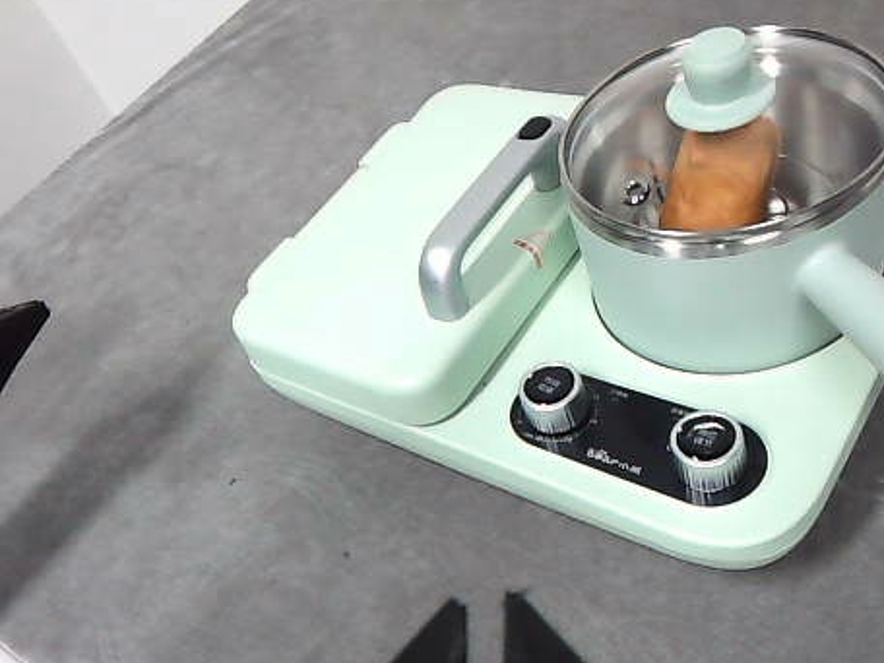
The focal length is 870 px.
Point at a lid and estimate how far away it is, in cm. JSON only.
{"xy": [834, 109], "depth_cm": 42.2}
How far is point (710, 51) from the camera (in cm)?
37.7
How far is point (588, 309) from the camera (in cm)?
49.4
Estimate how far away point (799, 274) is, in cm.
38.3
